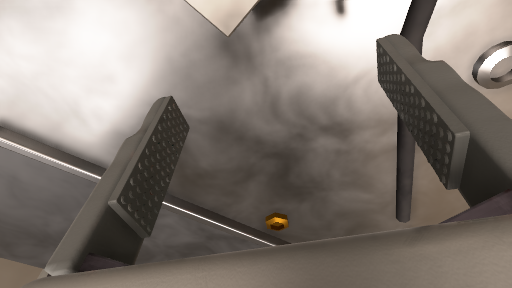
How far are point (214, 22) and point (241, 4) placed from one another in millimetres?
19

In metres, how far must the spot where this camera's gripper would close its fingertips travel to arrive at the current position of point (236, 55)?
0.052

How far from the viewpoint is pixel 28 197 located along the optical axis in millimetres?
320

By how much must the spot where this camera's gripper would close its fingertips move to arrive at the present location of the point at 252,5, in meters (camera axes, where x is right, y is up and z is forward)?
(-0.010, 0.049, 0.016)

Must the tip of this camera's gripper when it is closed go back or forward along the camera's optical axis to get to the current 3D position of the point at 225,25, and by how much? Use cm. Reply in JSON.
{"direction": "forward", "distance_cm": 2.4}

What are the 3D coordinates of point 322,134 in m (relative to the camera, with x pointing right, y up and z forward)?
(0.052, 0.007, 0.223)

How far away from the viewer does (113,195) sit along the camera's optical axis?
96mm

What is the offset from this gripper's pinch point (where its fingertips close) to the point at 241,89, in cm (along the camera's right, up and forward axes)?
(-1.8, 1.0, 5.5)

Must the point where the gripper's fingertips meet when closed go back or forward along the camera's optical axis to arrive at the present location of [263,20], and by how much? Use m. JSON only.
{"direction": "forward", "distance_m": 0.024}

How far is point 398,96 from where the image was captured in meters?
0.110

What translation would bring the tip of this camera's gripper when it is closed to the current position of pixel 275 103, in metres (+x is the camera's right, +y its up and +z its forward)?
(0.006, 0.001, 0.062)

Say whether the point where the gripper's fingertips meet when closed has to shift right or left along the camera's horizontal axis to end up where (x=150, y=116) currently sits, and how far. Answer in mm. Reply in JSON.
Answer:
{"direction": "left", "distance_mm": 57}

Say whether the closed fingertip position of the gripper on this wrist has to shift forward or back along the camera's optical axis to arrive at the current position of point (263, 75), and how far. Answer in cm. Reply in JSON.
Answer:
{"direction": "forward", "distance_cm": 4.8}

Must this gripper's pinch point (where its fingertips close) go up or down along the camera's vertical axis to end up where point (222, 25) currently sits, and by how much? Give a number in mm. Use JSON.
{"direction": "up", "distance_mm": 41}

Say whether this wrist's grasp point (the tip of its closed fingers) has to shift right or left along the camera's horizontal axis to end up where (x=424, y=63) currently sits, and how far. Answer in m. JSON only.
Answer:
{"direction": "right", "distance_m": 0.050}

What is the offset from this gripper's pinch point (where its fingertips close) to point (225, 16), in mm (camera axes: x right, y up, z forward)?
(-25, 45, 20)

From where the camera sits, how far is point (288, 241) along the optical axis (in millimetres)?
328

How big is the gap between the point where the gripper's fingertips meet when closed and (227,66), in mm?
56

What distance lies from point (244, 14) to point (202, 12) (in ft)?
0.079

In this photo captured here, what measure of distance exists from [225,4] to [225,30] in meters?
0.014
